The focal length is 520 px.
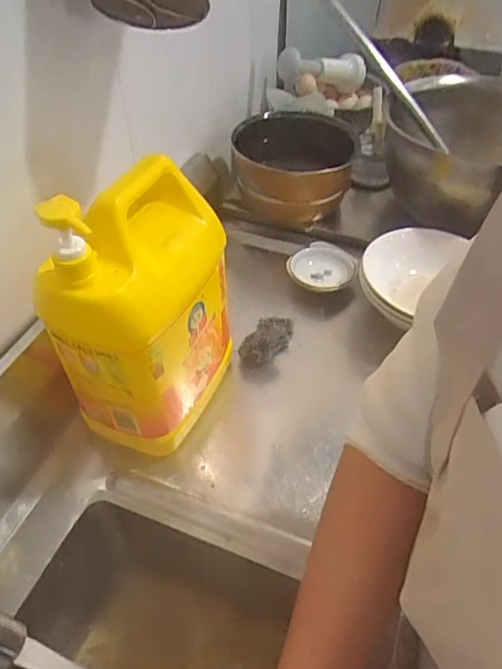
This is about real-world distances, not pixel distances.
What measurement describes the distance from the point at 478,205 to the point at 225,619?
66.5cm

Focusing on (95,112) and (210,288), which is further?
(95,112)

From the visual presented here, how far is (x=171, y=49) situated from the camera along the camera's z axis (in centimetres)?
61.2

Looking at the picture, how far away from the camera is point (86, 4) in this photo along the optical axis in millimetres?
441

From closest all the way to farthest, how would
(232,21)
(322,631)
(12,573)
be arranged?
1. (322,631)
2. (12,573)
3. (232,21)

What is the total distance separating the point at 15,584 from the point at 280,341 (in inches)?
16.12

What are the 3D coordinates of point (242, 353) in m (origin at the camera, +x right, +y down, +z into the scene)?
(-0.011, 0.025, 0.671)

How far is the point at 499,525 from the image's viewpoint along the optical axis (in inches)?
8.57

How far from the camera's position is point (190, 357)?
1.769 feet

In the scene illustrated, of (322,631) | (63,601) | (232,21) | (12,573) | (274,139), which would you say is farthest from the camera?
(274,139)

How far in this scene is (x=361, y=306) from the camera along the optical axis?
73.8 centimetres

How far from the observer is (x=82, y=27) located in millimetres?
464

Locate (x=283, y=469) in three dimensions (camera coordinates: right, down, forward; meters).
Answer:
(0.036, 0.153, 0.584)

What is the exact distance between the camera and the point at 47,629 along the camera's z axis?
1.977 ft

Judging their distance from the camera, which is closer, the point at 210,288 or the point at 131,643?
the point at 210,288

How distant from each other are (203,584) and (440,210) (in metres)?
0.615

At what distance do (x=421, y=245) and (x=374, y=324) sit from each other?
0.425ft

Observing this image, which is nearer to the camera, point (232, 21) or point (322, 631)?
point (322, 631)

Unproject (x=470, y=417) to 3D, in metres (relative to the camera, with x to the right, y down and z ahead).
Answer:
(0.105, 0.040, 0.247)

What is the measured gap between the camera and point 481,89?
772mm

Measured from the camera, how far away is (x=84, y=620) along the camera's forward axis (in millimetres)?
621

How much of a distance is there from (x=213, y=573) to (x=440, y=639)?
0.469 m

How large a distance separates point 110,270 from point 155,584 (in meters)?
0.433
